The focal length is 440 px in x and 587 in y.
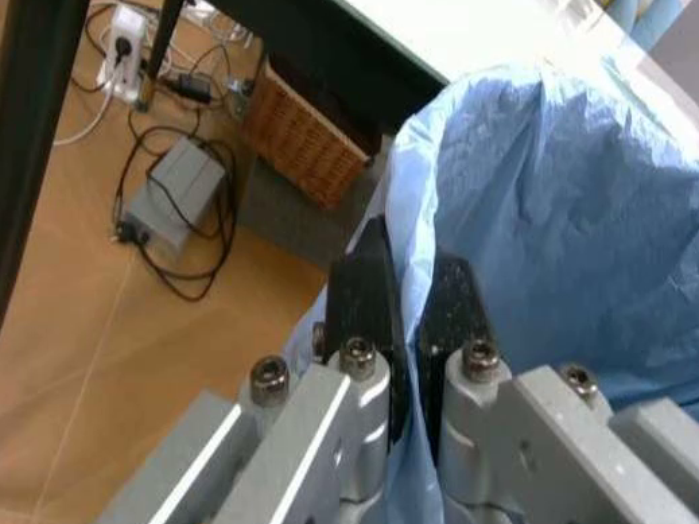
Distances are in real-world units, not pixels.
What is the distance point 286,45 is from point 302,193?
884 millimetres

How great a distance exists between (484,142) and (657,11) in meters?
2.692

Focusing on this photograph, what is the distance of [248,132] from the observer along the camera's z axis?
1074 mm

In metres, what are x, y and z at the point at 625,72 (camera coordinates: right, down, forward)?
(0.425, -0.218, 0.647)

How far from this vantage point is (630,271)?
0.637 feet

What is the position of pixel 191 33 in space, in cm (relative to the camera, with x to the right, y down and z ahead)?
(-51.1, -55.8, 140.2)

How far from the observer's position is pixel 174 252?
97.5 centimetres

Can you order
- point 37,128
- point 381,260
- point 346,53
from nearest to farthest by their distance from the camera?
point 381,260 < point 346,53 < point 37,128

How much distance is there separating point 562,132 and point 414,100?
0.380 feet

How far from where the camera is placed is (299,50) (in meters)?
0.268

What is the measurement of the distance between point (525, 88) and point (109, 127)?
113.3 cm

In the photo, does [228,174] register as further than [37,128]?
Yes

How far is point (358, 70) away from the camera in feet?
0.882

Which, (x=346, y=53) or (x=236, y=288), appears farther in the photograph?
(x=236, y=288)

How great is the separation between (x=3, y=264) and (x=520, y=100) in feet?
1.600

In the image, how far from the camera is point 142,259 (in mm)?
955

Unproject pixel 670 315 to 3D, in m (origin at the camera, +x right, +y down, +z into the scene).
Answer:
(0.144, 0.018, 0.191)

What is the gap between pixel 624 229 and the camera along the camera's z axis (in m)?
0.189

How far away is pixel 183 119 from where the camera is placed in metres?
1.205

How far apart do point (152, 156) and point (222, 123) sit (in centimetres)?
24.6

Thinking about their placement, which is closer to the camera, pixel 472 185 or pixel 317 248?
pixel 472 185

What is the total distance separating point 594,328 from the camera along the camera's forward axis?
0.684ft

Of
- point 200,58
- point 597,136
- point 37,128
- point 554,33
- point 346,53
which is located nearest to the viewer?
point 597,136
